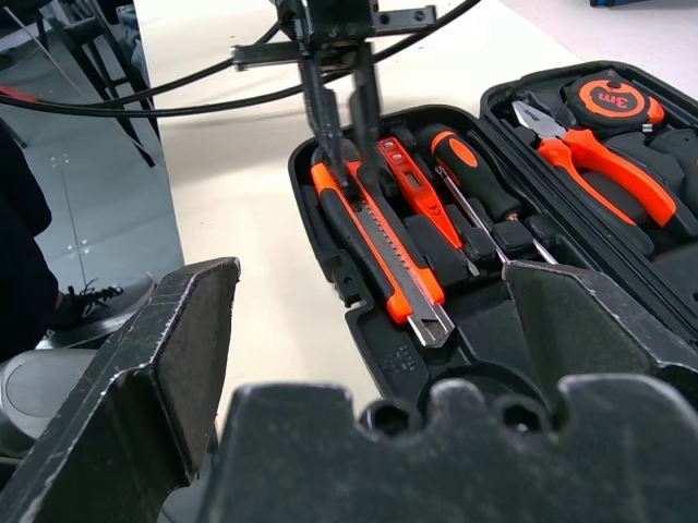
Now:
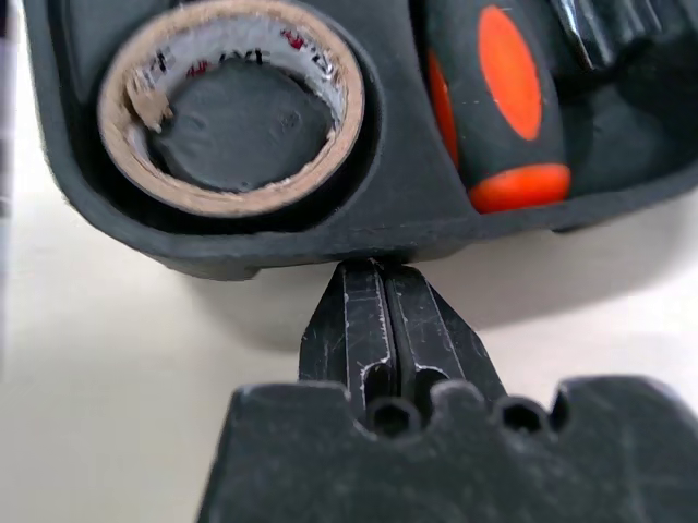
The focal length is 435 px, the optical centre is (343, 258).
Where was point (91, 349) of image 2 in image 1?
out of view
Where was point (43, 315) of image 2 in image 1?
out of view
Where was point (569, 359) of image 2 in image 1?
out of view
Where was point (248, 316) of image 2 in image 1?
out of view
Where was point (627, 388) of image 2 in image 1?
on the gripper
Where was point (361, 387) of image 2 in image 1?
on the gripper
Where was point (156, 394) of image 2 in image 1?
out of view
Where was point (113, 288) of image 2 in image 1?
out of view
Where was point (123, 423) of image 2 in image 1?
out of view
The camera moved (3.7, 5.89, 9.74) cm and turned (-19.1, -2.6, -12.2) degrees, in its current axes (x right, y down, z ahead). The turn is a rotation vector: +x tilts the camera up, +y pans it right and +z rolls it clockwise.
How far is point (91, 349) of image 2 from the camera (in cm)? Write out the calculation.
In image 1: out of view, so can't triangulate
Estimated depth ≈ 10.2 cm
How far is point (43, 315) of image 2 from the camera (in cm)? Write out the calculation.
In image 1: out of view, so can't triangulate
Estimated depth ≈ 10.4 cm
